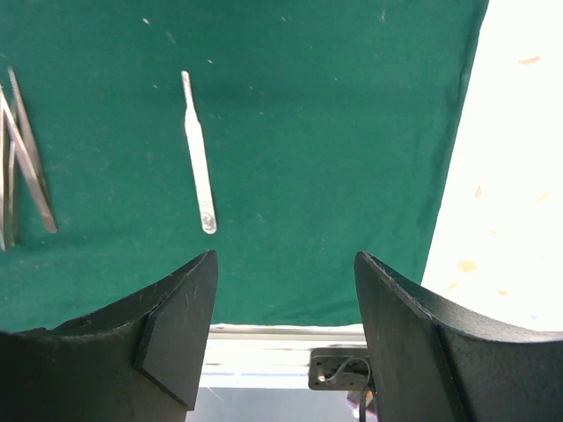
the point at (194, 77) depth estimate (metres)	0.221
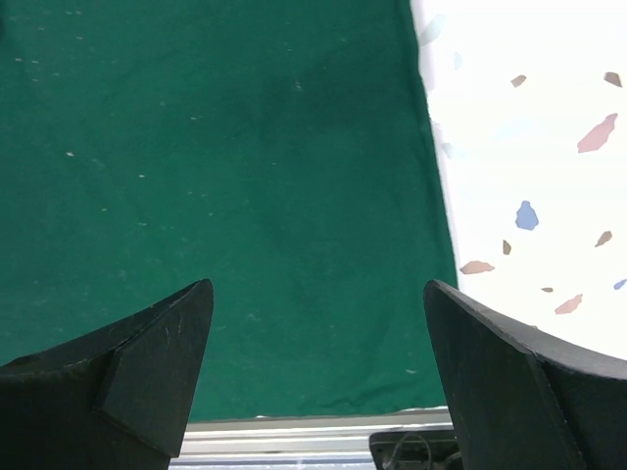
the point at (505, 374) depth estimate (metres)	0.084
